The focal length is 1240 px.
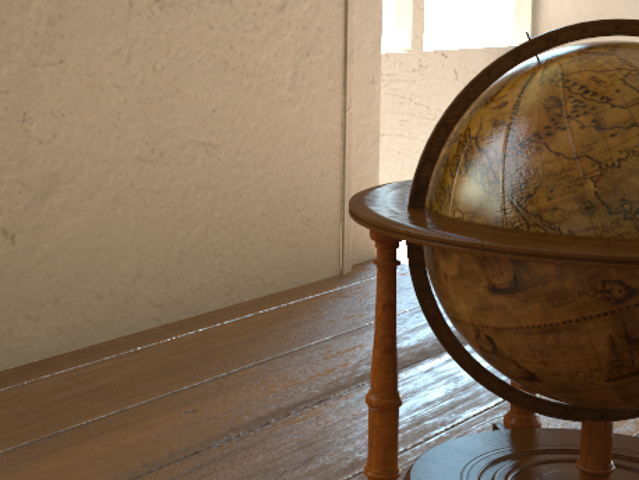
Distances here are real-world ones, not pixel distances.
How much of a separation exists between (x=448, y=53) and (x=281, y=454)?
599 cm

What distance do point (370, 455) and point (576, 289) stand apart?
73cm

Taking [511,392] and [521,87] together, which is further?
[511,392]

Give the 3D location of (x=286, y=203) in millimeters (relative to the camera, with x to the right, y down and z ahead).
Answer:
(-173, -193, 6464)

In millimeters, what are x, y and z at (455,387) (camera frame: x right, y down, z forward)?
(523, 573, 4960)

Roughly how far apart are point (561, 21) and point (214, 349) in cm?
626

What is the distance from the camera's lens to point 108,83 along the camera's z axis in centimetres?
528

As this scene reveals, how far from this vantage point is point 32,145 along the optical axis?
4970 millimetres

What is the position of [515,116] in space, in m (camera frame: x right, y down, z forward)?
(0.45, -0.29, 2.92)

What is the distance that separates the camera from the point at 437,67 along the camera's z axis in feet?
31.3

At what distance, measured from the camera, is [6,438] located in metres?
4.21

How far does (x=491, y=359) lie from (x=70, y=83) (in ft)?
8.71

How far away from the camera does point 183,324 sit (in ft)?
19.0

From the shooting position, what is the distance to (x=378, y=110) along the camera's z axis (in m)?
7.25

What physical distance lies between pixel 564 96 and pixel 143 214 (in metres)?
3.01

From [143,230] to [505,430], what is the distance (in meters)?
2.35

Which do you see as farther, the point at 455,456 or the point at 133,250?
the point at 133,250

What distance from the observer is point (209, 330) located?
5.70 metres

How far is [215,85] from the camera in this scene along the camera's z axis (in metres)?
5.88

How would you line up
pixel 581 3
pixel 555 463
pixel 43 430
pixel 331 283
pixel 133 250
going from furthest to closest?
pixel 581 3
pixel 331 283
pixel 133 250
pixel 43 430
pixel 555 463

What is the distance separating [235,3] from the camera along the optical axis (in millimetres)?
5925

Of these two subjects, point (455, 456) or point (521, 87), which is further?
point (455, 456)

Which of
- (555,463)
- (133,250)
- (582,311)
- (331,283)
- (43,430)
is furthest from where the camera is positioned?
(331,283)
